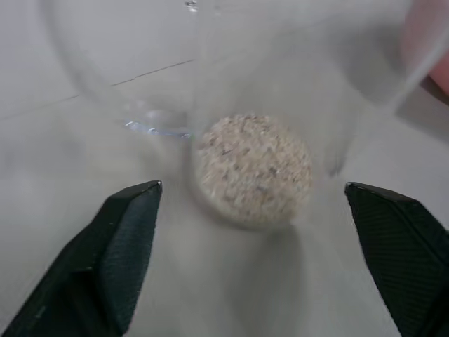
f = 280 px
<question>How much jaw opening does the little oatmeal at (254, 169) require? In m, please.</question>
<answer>0.058 meters</answer>
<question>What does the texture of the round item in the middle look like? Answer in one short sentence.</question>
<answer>It looks grainy and speckled, with beige and brown flecks.</answer>
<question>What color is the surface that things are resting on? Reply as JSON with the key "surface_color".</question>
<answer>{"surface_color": "white"}</answer>
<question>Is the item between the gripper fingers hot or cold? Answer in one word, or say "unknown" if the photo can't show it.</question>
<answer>Unknown</answer>
